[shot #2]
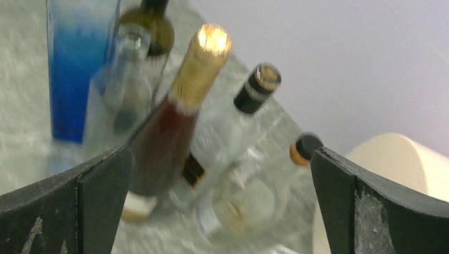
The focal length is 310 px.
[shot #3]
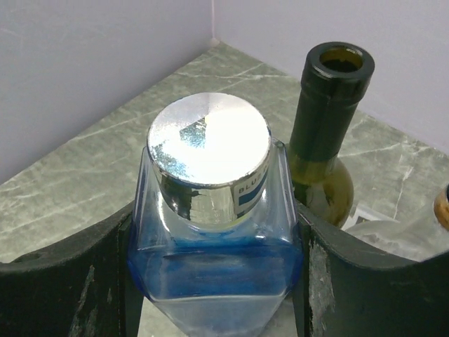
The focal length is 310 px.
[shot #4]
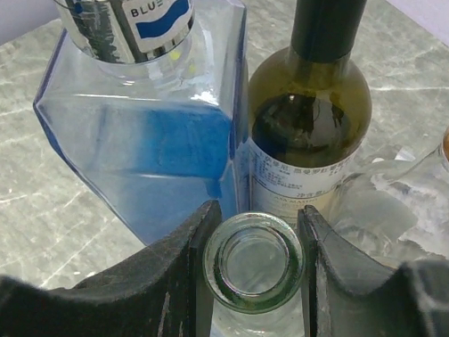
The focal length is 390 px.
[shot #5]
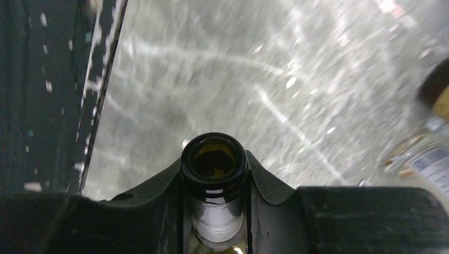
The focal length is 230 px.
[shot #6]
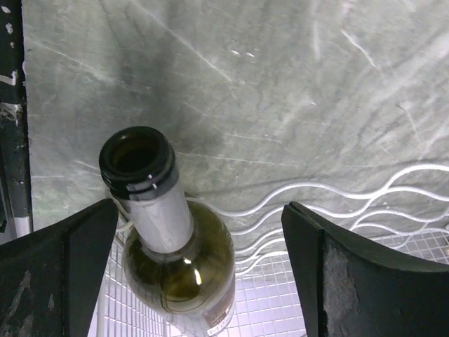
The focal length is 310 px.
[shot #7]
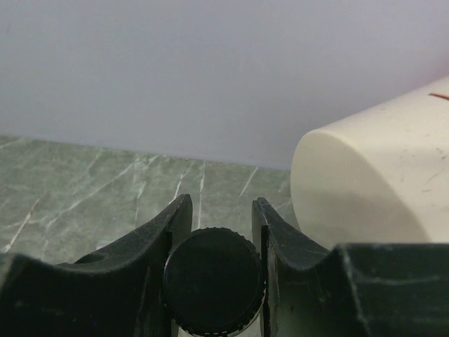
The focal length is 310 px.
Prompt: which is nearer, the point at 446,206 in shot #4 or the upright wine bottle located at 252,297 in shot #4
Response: The upright wine bottle located at 252,297 in shot #4

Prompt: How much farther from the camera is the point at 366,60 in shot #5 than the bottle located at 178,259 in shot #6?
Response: 37 mm

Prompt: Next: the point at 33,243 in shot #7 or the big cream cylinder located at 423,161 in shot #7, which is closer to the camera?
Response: The big cream cylinder located at 423,161 in shot #7

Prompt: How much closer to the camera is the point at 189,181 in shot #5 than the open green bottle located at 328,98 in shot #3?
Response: 32 mm

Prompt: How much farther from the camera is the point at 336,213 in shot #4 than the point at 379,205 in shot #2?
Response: 165 mm

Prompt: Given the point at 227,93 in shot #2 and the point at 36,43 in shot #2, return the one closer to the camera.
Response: The point at 36,43 in shot #2

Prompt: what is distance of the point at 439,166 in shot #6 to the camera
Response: 232 mm

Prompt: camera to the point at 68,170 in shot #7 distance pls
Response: 537 mm

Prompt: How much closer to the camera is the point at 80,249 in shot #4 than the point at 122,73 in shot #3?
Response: 166 mm

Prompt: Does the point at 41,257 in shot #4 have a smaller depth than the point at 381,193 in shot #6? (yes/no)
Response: No

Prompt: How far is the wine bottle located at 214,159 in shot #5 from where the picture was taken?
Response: 122 mm

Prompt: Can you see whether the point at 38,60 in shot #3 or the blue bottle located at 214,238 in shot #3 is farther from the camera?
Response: The point at 38,60 in shot #3

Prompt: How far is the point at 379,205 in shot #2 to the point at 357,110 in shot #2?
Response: 547 mm

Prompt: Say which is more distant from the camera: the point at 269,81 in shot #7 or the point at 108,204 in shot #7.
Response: The point at 108,204 in shot #7

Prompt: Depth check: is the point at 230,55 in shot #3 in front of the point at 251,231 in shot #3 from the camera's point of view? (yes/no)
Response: No

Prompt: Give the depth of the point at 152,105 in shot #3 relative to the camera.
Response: 547 mm

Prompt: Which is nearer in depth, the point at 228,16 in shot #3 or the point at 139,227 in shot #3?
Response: The point at 139,227 in shot #3

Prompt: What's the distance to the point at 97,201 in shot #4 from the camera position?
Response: 405 mm

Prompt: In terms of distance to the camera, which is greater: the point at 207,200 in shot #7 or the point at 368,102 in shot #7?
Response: The point at 207,200 in shot #7

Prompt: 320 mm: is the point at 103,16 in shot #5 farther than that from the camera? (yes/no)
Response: No

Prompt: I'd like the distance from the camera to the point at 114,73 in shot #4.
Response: 111 mm

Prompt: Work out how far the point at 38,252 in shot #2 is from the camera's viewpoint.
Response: 81 mm

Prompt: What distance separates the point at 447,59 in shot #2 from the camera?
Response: 457 mm

